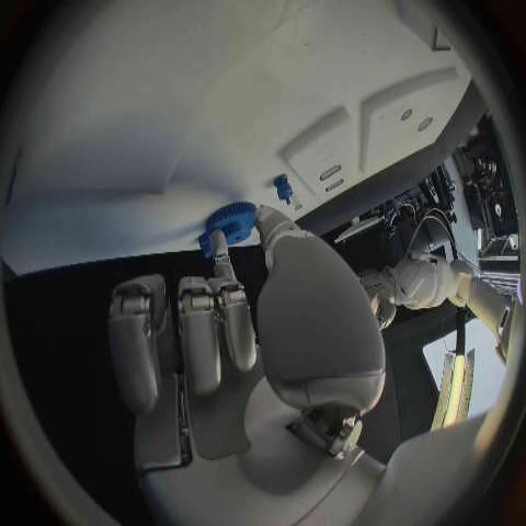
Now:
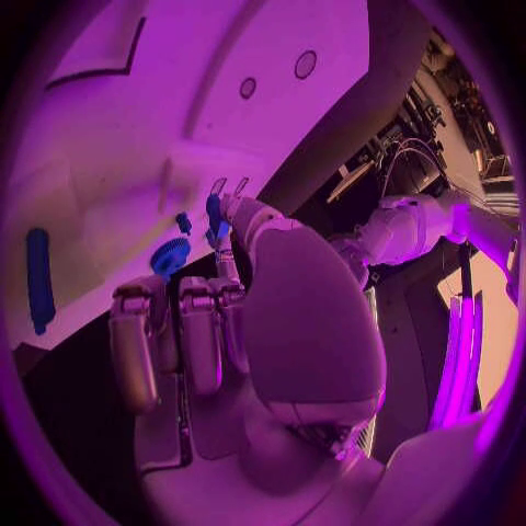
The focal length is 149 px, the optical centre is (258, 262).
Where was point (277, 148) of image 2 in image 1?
[365, 170]
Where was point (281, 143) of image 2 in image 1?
[369, 167]
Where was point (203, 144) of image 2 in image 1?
[358, 124]
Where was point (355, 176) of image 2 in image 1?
[365, 226]
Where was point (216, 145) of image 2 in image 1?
[360, 134]
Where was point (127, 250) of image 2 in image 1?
[207, 177]
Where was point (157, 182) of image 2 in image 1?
[313, 119]
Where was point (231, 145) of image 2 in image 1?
[362, 143]
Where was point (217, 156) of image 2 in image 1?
[352, 144]
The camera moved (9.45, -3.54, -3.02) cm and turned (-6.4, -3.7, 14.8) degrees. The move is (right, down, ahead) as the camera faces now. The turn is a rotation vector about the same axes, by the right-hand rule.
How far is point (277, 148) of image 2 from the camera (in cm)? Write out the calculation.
Same point in image 1: (365, 170)
Lens distortion: too large to triangulate
Depth ≈ 16.0 cm
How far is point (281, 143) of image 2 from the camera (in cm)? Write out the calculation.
Same point in image 1: (369, 167)
Lens distortion: too large to triangulate
Depth ≈ 15.4 cm
